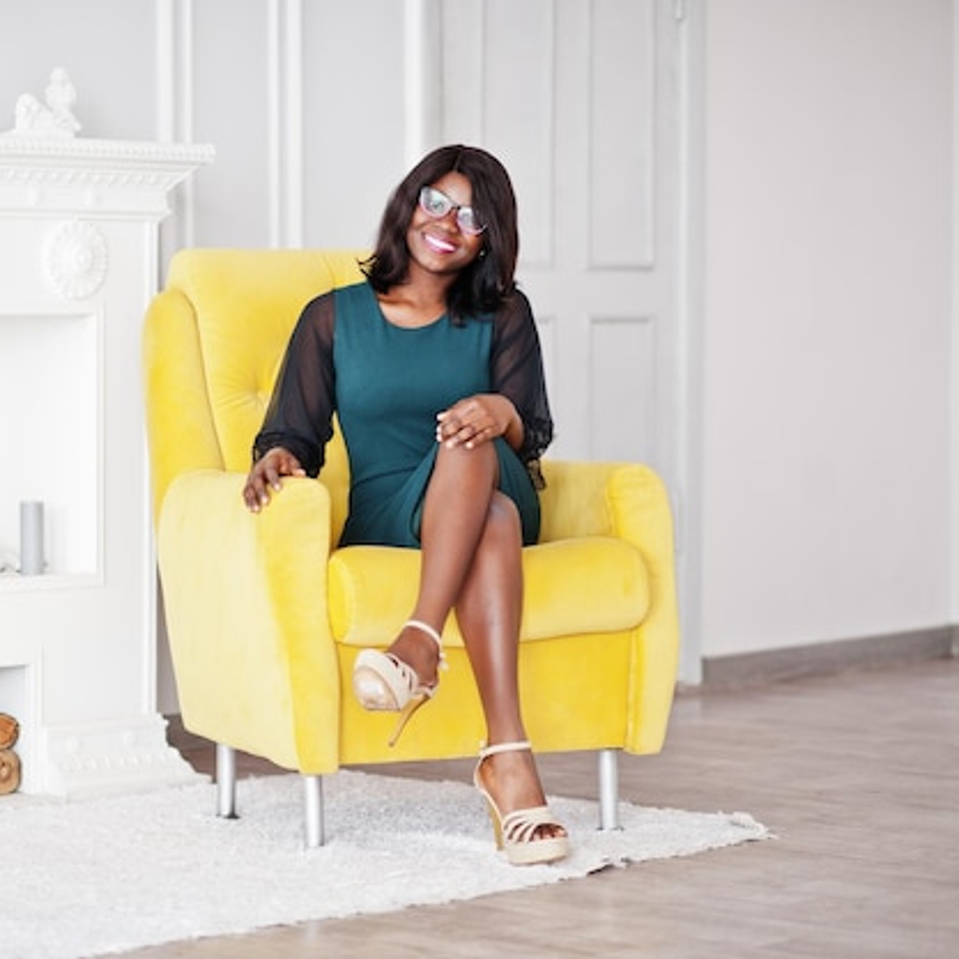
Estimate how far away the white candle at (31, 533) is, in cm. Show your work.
Edges: (31, 499), (32, 575)
Real span ≈ 14.8 cm
Apparent span = √((32 - 31)² + (575 - 499)²) = 76 px
Focal length ≈ 2480 px
Distance from the camera = focal length · real span / apparent span = 2480 · 14.8 / 76 = 482.9 cm
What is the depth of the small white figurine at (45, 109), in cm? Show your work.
Edges: (56, 67), (56, 138)
Real span ≈ 13.8 cm
Apparent span = 138 - 67 = 71 px
Distance from the camera = focal length · real span / apparent span = 2480 · 13.8 / 71 = 482.0 cm
